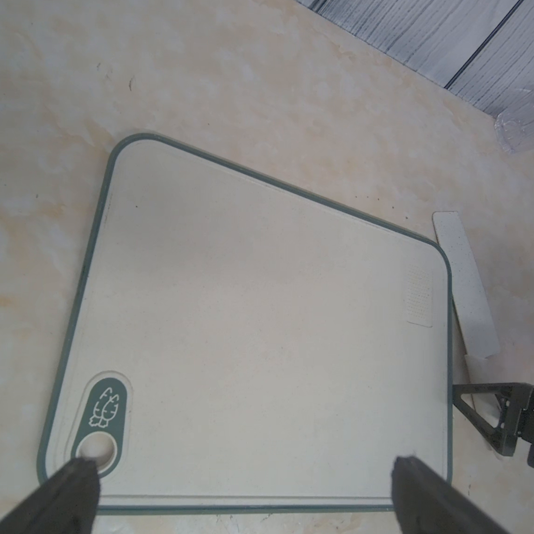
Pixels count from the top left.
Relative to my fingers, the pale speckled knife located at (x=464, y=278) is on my right.
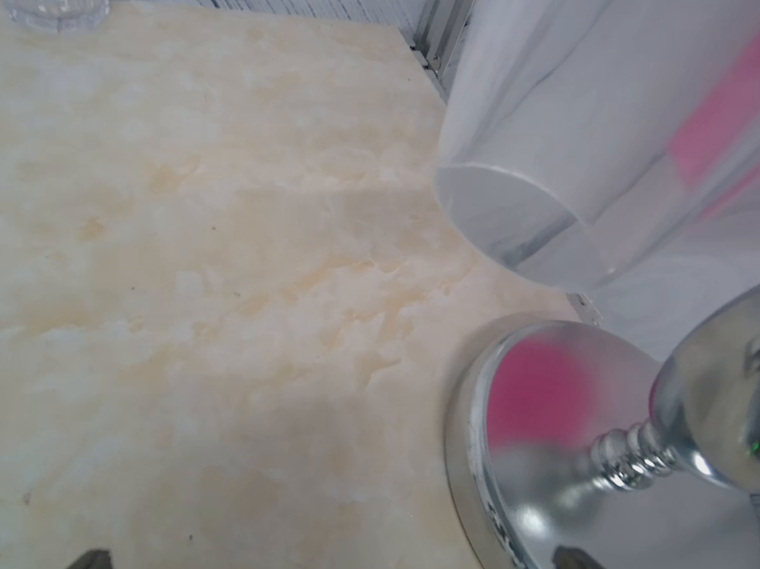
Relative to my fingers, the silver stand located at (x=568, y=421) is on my right.
